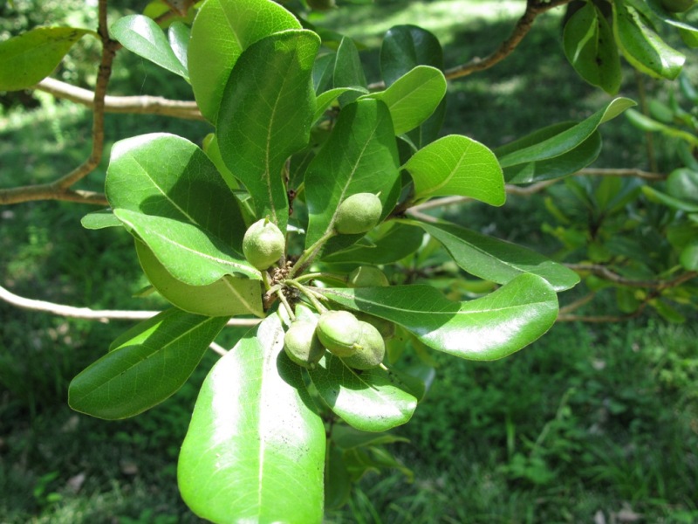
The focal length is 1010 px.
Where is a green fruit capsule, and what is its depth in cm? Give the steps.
Location: (263, 244)
Edge pixels: (259, 269), (267, 219)
Apparent size = √((267 - 259)² + (269 - 219)²) = 51 px
Actual size ≈ 1.5 cm
Distance = focal length × actual size / apparent size = 1010 × 1.5 / 51 = 29.7 cm
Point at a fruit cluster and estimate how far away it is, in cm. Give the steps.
Location: (328, 322)
Edge pixels: (337, 209), (349, 366)
Apparent size = √((349 - 337)² + (366 - 209)²) = 157 px
Actual size ≈ 4.7 cm
Distance = focal length × actual size / apparent size = 1010 × 4.7 / 157 = 30.2 cm
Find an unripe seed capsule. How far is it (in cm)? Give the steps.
Location: (338, 332)
Edge pixels: (327, 311), (352, 354)
Apparent size = √((352 - 327)² + (354 - 311)²) = 50 px
Actual size ≈ 1.4 cm
Distance = focal length × actual size / apparent size = 1010 × 1.4 / 50 = 28.3 cm
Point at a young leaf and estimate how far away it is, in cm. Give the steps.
Location: (461, 319)
Edge pixels: (322, 293), (554, 320)
Apparent size = √((554 - 322)² + (320 - 293)²) = 234 px
Actual size ≈ 7.0 cm
Distance = focal length × actual size / apparent size = 1010 × 7.0 / 234 = 30.2 cm
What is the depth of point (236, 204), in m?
0.319
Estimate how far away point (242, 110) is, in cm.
30.6
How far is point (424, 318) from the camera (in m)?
0.313
